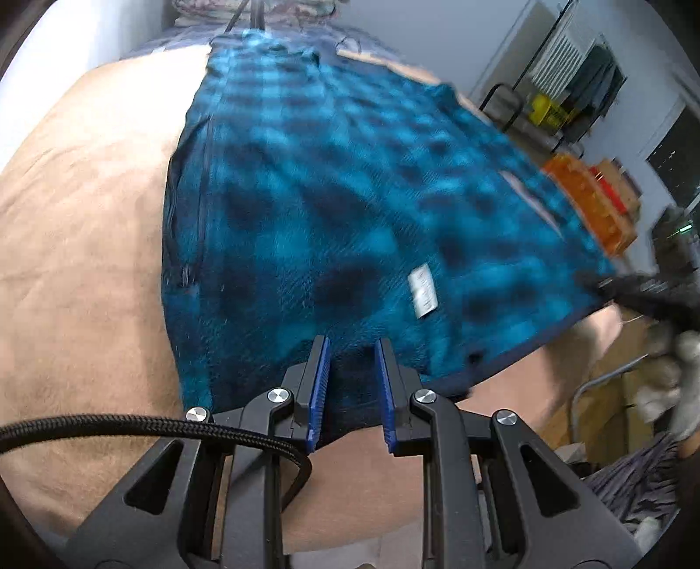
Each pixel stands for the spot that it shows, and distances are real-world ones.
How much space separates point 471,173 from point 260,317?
10.21 inches

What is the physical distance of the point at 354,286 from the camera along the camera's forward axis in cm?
13.9

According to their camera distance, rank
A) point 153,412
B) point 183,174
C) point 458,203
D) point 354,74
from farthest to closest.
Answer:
1. point 354,74
2. point 458,203
3. point 183,174
4. point 153,412

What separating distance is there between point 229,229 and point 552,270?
274 millimetres

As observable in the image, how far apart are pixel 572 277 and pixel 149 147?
0.426 meters

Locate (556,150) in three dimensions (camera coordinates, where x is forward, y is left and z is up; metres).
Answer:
(2.240, -2.456, 1.525)

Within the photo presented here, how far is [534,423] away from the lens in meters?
0.147

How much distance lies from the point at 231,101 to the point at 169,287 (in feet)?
0.636

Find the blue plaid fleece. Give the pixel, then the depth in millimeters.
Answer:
(333, 210), 158 millimeters

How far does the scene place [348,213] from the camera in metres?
0.160

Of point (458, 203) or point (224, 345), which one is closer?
point (224, 345)

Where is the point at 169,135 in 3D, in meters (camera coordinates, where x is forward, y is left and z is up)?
(0.183, 0.168, 0.134)

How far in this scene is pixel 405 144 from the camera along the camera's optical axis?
0.264 metres

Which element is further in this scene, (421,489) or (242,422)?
(421,489)

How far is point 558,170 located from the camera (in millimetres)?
1244

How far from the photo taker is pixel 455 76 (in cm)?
158.2

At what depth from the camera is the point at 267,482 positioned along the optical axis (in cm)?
4.7

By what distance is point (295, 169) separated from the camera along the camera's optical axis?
167mm
